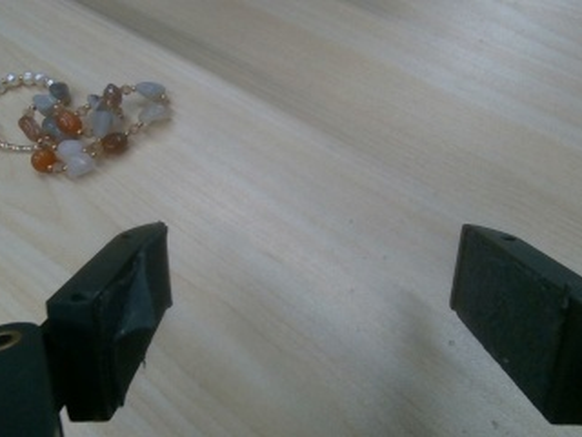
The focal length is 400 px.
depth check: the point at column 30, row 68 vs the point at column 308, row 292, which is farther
The point at column 30, row 68
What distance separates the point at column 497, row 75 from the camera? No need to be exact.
16 cm
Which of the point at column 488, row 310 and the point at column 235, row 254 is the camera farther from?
The point at column 235, row 254
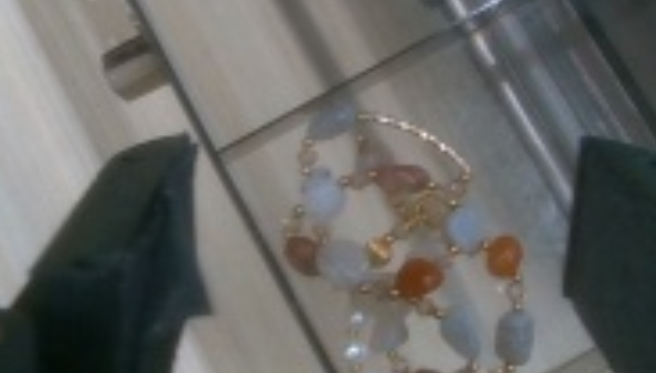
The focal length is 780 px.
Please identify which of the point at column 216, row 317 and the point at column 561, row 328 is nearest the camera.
The point at column 561, row 328
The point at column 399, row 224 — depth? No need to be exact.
16 cm
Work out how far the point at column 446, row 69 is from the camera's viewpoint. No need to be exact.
24 cm
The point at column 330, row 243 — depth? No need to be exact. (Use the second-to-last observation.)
13 cm
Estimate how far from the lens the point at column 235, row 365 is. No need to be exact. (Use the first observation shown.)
12 cm
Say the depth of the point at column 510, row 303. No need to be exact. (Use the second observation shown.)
16 cm
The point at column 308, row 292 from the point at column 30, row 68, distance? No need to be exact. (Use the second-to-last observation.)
16 cm
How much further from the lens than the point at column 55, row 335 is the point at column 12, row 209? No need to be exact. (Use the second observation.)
15 cm
